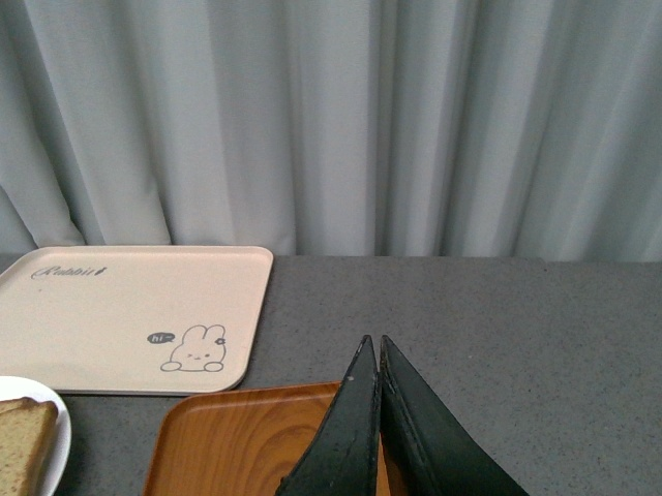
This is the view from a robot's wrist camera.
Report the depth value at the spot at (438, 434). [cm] 6.8 centimetres
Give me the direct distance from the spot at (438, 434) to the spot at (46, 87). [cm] 61.7 centimetres
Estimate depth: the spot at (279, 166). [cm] 55.3 centimetres
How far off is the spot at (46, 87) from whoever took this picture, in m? 0.503 metres
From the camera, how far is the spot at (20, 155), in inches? 20.5 inches
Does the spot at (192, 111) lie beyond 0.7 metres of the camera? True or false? False
